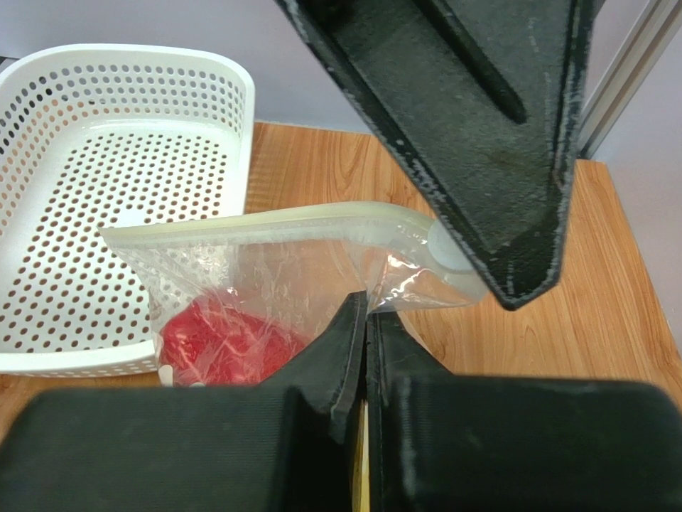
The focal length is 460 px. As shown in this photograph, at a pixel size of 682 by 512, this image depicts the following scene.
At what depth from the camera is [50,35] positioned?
576 mm

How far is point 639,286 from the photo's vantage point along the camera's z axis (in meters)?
0.47

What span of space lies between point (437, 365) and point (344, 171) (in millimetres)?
460

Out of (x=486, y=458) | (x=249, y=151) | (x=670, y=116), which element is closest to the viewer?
(x=486, y=458)

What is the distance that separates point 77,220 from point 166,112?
165 mm

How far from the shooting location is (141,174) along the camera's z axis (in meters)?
0.50

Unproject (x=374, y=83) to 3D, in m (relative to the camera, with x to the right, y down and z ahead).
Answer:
(0.007, -0.034, 0.089)

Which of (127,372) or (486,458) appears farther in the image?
(127,372)

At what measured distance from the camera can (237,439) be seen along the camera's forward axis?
3.2cm

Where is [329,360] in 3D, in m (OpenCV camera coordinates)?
(-0.002, 0.021, 0.092)

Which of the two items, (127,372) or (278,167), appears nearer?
(127,372)

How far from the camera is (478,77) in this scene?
8.4 cm

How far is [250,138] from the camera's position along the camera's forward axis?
1.394 feet

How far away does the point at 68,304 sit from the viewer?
0.41 metres

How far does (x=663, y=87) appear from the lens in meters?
0.48

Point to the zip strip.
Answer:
(280, 218)

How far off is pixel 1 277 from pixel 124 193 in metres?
0.13

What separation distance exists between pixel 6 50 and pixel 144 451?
750 millimetres
